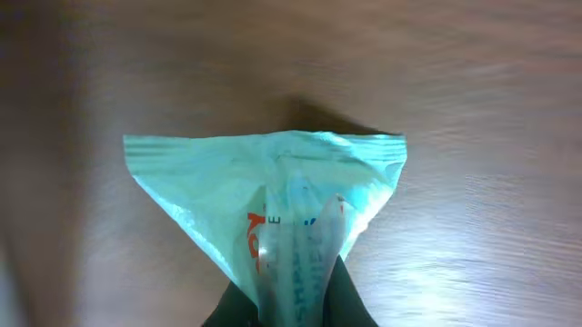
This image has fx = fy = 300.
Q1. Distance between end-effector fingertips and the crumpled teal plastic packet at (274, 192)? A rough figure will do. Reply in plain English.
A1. From the fingertips, the distance to the crumpled teal plastic packet at (274, 192) comes to 3 cm.

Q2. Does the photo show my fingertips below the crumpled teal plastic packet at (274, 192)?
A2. Yes.

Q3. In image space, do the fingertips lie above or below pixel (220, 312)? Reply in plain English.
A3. The fingertips appear above pixel (220, 312) in the frame.

